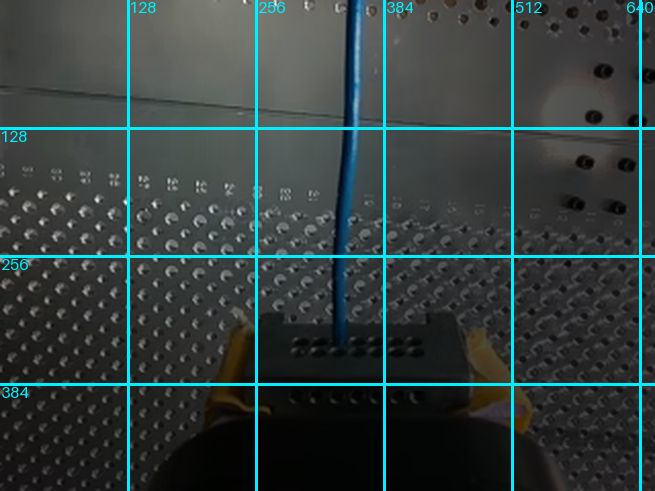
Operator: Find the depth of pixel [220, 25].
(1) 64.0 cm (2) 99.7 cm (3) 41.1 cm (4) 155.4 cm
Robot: (3)
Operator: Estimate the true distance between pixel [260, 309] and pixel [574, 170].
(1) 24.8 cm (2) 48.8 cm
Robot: (1)
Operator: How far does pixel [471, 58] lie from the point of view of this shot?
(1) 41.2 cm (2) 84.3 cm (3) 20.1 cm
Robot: (1)
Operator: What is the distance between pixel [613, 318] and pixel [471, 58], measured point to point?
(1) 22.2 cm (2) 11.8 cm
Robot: (1)
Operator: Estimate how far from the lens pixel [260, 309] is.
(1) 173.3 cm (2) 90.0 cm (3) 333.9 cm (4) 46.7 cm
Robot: (4)
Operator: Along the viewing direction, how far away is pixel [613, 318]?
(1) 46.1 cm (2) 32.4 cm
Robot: (1)
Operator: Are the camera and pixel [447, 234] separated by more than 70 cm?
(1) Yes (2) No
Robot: (2)
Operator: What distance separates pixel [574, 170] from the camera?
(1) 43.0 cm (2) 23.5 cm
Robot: (1)
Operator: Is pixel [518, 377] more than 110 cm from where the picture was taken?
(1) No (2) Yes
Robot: (1)
